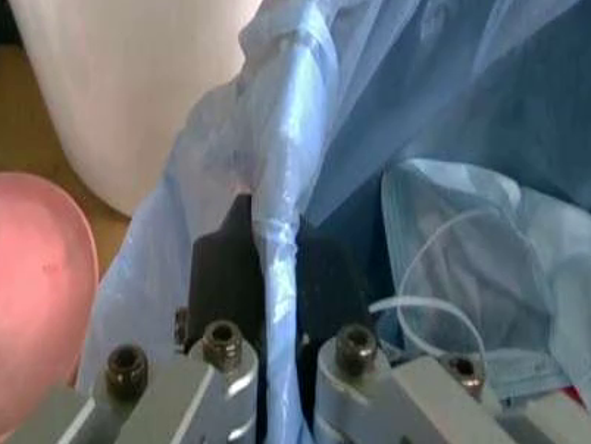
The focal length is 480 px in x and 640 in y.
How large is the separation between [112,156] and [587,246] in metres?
0.352

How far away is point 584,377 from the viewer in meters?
0.224

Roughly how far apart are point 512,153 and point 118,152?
312 millimetres

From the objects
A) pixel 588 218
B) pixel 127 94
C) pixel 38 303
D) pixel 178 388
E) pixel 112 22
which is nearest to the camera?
pixel 178 388

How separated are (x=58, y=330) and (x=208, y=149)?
33.1cm

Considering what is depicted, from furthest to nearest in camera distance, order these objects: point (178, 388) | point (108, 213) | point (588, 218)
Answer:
point (108, 213) > point (588, 218) > point (178, 388)

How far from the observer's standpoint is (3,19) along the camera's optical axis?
20.82 inches

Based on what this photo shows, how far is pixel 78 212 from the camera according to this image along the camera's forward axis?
0.440 metres

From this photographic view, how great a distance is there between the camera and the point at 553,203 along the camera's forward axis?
0.798ft

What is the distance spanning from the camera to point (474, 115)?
0.762 feet

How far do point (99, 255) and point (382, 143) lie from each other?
1.094ft

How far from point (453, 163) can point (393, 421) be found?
0.609 feet

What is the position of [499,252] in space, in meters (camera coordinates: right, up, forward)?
(0.097, -0.011, 0.248)

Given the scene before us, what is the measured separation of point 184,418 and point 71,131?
41.1 cm

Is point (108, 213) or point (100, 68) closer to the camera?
point (100, 68)

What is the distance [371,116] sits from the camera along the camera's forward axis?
21.5 cm

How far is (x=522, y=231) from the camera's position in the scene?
9.75 inches

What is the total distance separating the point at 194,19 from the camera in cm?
30.9

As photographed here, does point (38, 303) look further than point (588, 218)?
Yes

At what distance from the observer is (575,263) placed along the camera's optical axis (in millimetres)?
235

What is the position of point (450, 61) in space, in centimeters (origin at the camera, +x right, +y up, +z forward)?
(6.2, 4.9, 20.3)

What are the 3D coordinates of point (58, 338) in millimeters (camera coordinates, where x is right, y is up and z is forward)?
(-218, -81, 410)

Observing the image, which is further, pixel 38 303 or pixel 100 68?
pixel 38 303
